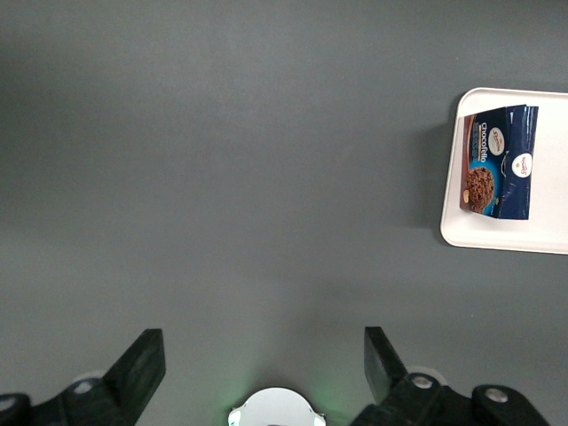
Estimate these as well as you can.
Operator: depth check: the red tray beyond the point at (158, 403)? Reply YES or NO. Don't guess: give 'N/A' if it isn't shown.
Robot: N/A
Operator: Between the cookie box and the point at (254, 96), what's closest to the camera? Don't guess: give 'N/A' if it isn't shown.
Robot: the cookie box
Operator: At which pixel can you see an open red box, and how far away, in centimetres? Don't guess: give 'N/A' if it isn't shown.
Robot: N/A
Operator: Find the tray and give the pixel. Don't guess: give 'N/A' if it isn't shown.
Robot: (498, 232)
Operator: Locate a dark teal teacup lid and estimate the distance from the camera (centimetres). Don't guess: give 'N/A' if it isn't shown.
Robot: N/A
